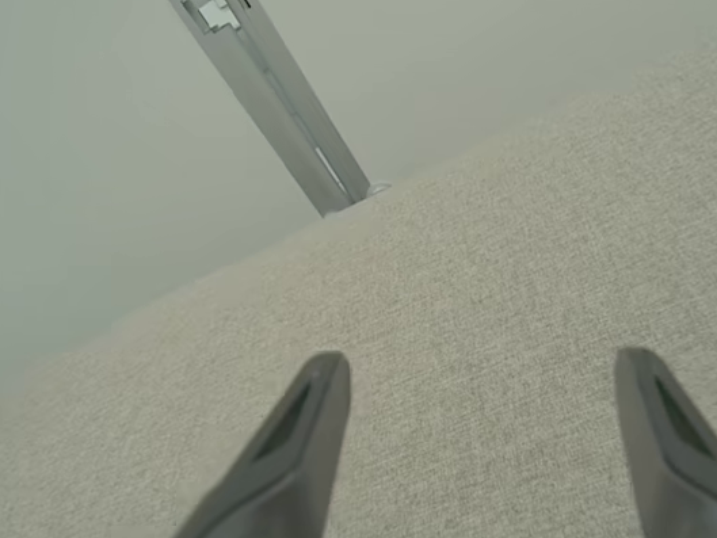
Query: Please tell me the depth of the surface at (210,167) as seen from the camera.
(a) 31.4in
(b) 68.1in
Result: (a) 31.4in
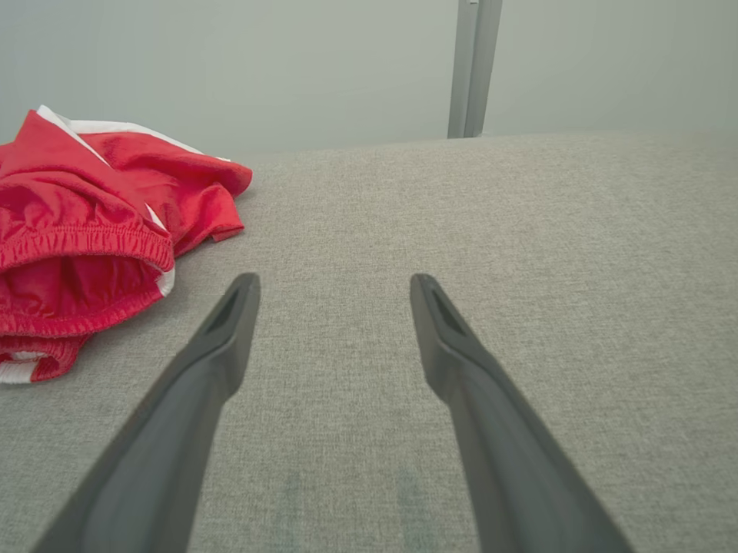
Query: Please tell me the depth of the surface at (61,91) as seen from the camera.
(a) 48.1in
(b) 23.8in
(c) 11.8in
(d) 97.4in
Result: (b) 23.8in
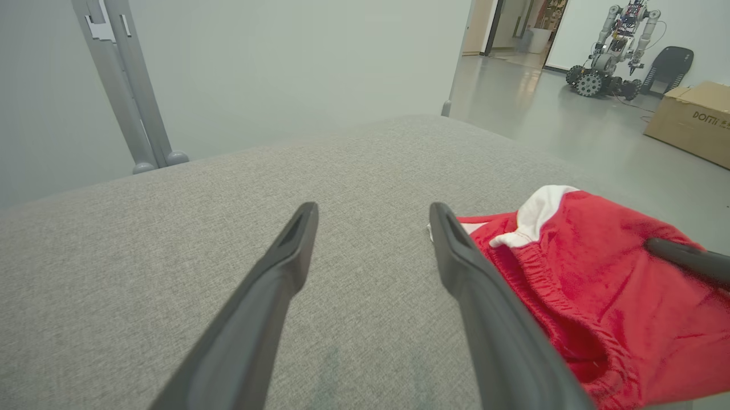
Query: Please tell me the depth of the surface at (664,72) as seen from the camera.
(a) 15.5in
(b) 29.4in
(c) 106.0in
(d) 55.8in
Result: (c) 106.0in
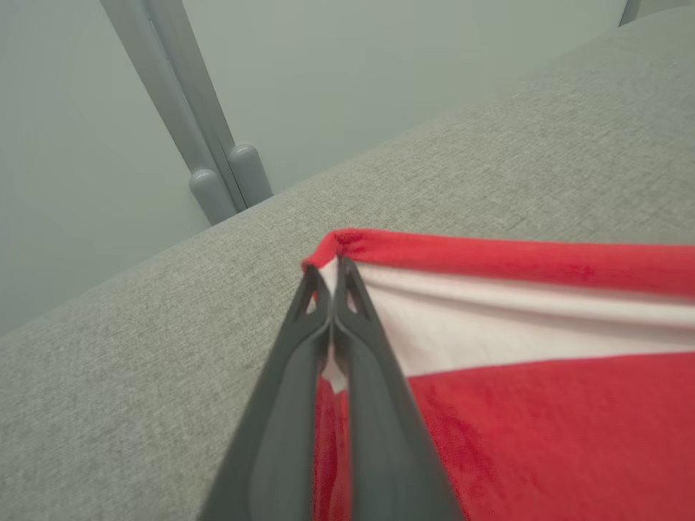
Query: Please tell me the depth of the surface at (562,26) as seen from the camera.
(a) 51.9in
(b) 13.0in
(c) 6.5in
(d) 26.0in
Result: (d) 26.0in
